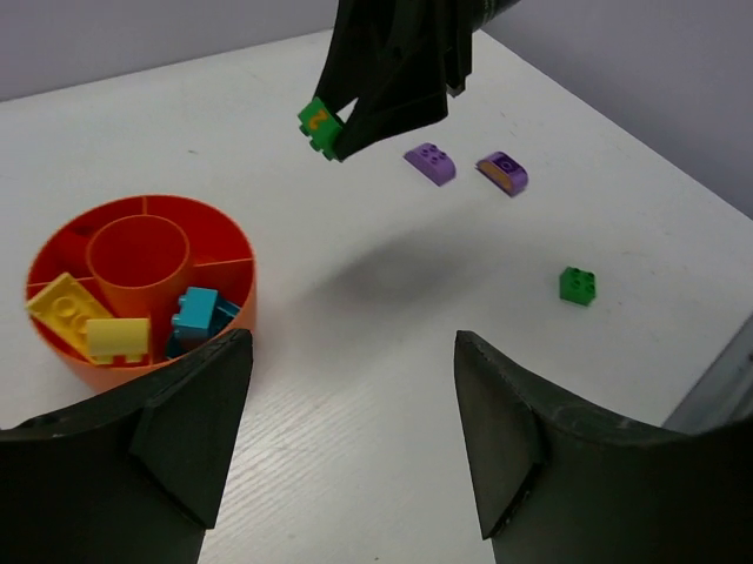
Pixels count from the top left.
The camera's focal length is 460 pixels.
Operator: Does nudging the purple brick at (438, 167) toward the left edge of the picture mean closing in on the green lego at (577, 282) sideways?
Robot: no
Operator: Would pulling the purple brick at (438, 167) toward the green lego at (577, 282) mean dragging it to the right in the image?
Robot: yes
